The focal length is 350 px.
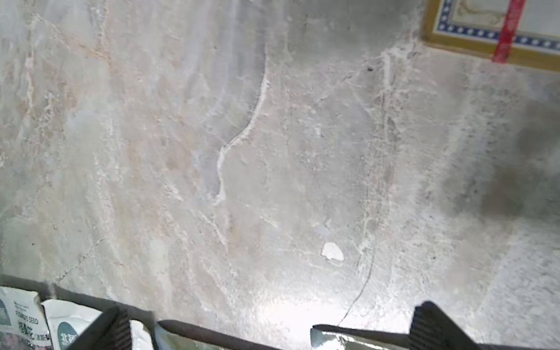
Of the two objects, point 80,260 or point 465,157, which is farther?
point 80,260

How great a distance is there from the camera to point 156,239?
0.19 meters

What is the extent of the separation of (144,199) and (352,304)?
4.53 inches

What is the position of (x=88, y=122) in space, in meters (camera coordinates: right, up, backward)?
(-0.112, 0.029, -0.197)

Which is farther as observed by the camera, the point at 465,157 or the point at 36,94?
the point at 36,94

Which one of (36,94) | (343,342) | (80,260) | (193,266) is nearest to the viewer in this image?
(343,342)

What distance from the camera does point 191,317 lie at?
0.643 ft

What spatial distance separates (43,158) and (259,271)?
17.1cm

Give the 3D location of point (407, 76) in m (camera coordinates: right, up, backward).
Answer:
(0.041, 0.030, -0.112)

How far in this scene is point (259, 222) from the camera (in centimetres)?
15.6

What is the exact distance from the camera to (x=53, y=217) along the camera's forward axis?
24.0 cm

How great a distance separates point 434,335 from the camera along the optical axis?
3.89 inches

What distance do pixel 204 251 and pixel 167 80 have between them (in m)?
0.08

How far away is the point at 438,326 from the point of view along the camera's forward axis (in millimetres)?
97

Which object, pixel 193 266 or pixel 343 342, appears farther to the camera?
pixel 193 266

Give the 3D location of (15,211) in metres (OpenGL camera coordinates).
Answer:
(-0.204, -0.025, -0.266)

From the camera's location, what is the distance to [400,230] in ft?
0.42

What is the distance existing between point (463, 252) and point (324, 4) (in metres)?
0.09

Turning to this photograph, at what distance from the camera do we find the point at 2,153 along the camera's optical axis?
255 millimetres

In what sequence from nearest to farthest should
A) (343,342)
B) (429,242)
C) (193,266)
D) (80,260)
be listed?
(429,242) < (343,342) < (193,266) < (80,260)

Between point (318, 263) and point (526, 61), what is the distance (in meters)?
0.10

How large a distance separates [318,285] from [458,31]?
4.04 inches

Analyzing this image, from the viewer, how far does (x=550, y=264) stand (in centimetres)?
11.0
